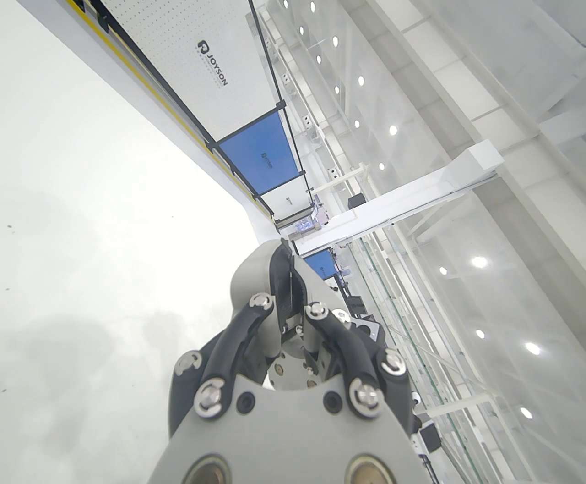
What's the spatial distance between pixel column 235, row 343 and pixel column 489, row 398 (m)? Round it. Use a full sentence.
The distance separating pixel column 235, row 343 and pixel column 489, row 398 is roughly 6.43 meters.

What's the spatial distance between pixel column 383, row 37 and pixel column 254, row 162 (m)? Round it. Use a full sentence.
The distance separating pixel column 383, row 37 and pixel column 254, row 162 is roughly 3.71 meters.

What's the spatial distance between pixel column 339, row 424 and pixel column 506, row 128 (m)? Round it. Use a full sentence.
The distance separating pixel column 339, row 424 and pixel column 506, row 128 is roughly 4.25 meters.

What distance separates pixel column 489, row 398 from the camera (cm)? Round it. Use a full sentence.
In camera coordinates, pixel column 489, row 398 has a depth of 409 centimeters.

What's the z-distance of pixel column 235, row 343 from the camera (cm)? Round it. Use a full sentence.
The depth of pixel column 235, row 343 is 8 centimeters.

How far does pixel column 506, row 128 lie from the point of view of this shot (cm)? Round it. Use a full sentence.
In camera coordinates, pixel column 506, row 128 has a depth of 267 centimeters.

